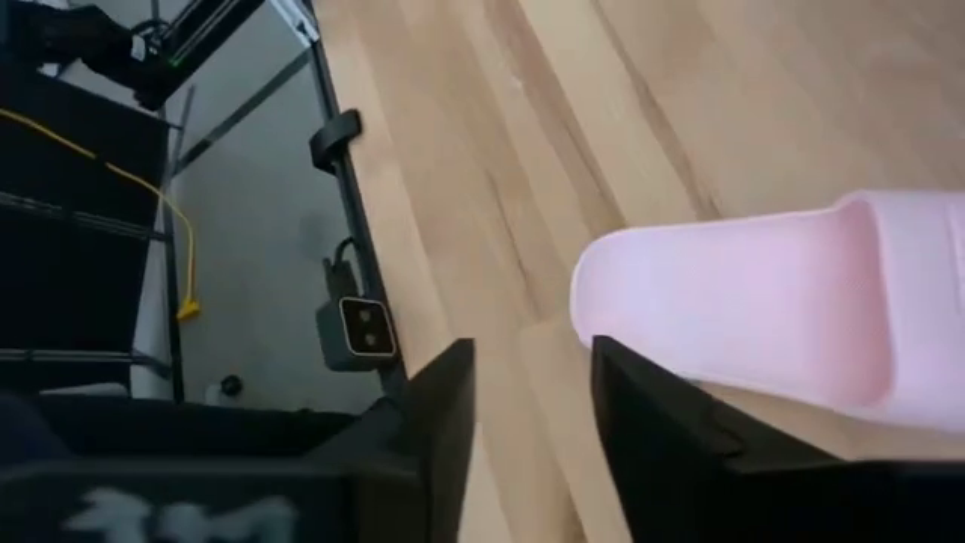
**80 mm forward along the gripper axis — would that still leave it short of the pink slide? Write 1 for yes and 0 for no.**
1

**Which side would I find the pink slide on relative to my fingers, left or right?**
right

